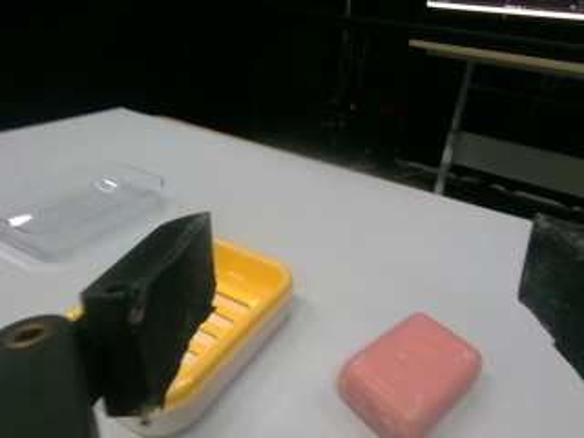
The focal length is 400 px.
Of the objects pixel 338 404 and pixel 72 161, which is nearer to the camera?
pixel 338 404

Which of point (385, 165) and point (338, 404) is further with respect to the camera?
point (385, 165)

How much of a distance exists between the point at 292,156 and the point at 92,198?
0.264m

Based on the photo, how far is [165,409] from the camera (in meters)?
0.189

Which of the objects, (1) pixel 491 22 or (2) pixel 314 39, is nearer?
(1) pixel 491 22

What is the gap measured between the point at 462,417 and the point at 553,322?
0.175 metres

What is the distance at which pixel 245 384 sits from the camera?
23.7 centimetres

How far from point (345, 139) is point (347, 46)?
0.497 metres

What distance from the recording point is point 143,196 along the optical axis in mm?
402

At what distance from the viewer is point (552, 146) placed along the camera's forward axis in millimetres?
1627

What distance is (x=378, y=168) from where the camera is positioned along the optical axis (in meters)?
2.243

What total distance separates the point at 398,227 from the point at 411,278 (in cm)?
8.7

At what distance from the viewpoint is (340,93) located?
7.123ft

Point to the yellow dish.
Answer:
(239,309)

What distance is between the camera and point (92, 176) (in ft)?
1.501

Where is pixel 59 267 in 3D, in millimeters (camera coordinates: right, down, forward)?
(-182, 38, 327)

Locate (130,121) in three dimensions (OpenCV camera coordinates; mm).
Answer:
(-262, -160, 673)

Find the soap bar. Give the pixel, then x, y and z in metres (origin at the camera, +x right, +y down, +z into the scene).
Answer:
[409,373], at (0.065, 0.085, 0.212)

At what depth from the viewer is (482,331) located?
282mm

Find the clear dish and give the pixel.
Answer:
[73, 208]
